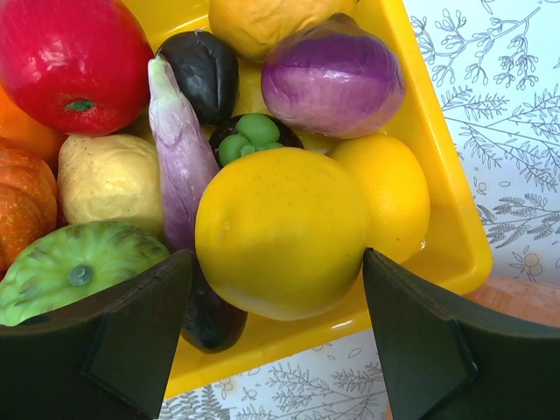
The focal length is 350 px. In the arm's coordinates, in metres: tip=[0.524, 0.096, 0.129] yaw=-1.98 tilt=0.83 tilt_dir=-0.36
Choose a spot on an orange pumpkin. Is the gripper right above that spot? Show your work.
Orange pumpkin: at (28, 183)
Going straight down, the gripper lands at: (277, 258)
Offset right in the image ≈ -0.117 m
Offset up in the image ≈ 0.032 m
Image right, in the arm's axes = (cos(yaw), sin(yaw)) = (cos(-1.98), sin(-1.98)) = (-0.398, -0.917)
Image up, in the arm's axes = (-sin(yaw), cos(yaw)) = (0.917, -0.398)
Move = offset right * image right + offset up * image up = -0.117 * (-0.398, -0.917) + 0.032 * (0.917, -0.398) = (0.076, 0.095) m
Target = tip + move = (0.524, 0.096) + (0.076, 0.095) = (0.600, 0.191) m
Length of the move = sqrt(0.076^2 + 0.095^2) = 0.122 m
Lined up (within 0.02 m)? 0.122 >= 0.02, so no
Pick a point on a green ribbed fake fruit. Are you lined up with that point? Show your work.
Green ribbed fake fruit: at (80, 260)
Going straight down, the gripper lands at: (277, 258)
Offset right in the image ≈ -0.084 m
Offset up in the image ≈ 0.000 m
Image right, in the arm's axes = (cos(yaw), sin(yaw)) = (cos(-1.98), sin(-1.98)) = (-0.398, -0.917)
Image up, in the arm's axes = (-sin(yaw), cos(yaw)) = (0.917, -0.398)
Move = offset right * image right + offset up * image up = -0.084 * (-0.398, -0.917) + 0.000 * (0.917, -0.398) = (0.033, 0.077) m
Target = tip + move = (0.524, 0.096) + (0.033, 0.077) = (0.557, 0.173) m
Length of the move = sqrt(0.033^2 + 0.077^2) = 0.084 m
Lined up (within 0.02 m)? 0.084 >= 0.02, so no
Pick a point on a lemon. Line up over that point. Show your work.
Lemon: at (381, 164)
Going straight down, the gripper lands at: (277, 258)
Offset right in the image ≈ 0.054 m
Offset up in the image ≈ 0.045 m
Image right, in the arm's axes = (cos(yaw), sin(yaw)) = (cos(-1.98), sin(-1.98)) = (-0.398, -0.917)
Image up, in the arm's axes = (-sin(yaw), cos(yaw)) = (0.917, -0.398)
Move = offset right * image right + offset up * image up = 0.054 * (-0.398, -0.917) + 0.045 * (0.917, -0.398) = (0.020, -0.067) m
Target = tip + move = (0.524, 0.096) + (0.020, -0.067) = (0.544, 0.029) m
Length of the move = sqrt(0.020^2 + (-0.067)^2) = 0.070 m
Lined up before moving (within 0.02 m)? 0.070 >= 0.02, so no
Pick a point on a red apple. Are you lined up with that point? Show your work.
Red apple: at (74, 56)
Going straight down, the gripper lands at: (277, 258)
Offset right in the image ≈ -0.095 m
Offset up in the image ≈ 0.091 m
Image right, in the arm's axes = (cos(yaw), sin(yaw)) = (cos(-1.98), sin(-1.98)) = (-0.398, -0.917)
Image up, in the arm's axes = (-sin(yaw), cos(yaw)) = (0.917, -0.398)
Move = offset right * image right + offset up * image up = -0.095 * (-0.398, -0.917) + 0.091 * (0.917, -0.398) = (0.121, 0.051) m
Target = tip + move = (0.524, 0.096) + (0.121, 0.051) = (0.645, 0.147) m
Length of the move = sqrt(0.121^2 + 0.051^2) = 0.131 m
Lined up (within 0.02 m)? 0.131 >= 0.02, so no
